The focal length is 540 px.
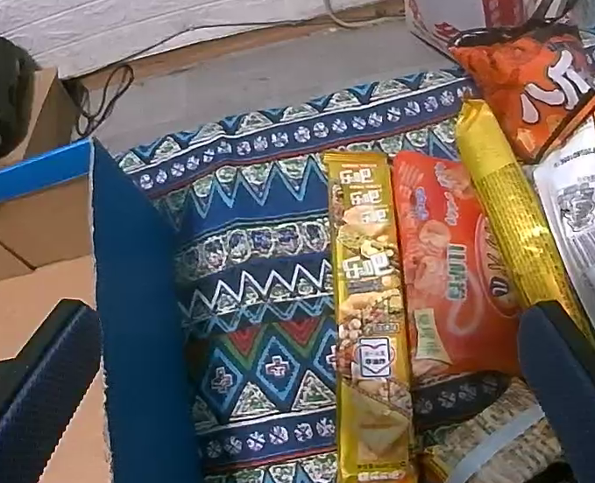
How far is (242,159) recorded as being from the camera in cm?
38.6

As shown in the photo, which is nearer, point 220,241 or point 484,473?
point 484,473

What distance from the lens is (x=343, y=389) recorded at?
0.923 feet

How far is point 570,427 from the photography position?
0.086 metres

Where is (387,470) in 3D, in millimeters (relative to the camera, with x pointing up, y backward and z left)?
(-122, -262, -46)

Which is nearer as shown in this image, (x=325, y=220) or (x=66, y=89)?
(x=325, y=220)

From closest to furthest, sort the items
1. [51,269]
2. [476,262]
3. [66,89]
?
[476,262]
[51,269]
[66,89]

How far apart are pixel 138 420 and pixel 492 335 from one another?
196mm

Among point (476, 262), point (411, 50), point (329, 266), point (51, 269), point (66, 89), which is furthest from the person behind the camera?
point (66, 89)

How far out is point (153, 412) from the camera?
0.259 metres

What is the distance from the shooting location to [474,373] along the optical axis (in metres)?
0.310

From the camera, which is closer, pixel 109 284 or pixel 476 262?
pixel 109 284

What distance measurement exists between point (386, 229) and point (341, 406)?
11.3 centimetres

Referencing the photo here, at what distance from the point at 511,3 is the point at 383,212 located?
0.583m

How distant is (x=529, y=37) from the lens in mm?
318

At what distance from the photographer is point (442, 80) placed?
0.382 m

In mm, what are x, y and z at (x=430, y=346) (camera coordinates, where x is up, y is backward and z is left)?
(-61, -297, -75)

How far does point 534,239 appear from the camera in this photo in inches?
11.09

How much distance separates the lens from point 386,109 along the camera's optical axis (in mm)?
387

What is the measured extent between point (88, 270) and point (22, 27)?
727 mm

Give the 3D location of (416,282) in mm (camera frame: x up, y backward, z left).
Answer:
(-25, -317, -71)

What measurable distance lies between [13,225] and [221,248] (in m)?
0.150

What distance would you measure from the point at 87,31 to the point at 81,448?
82.2cm
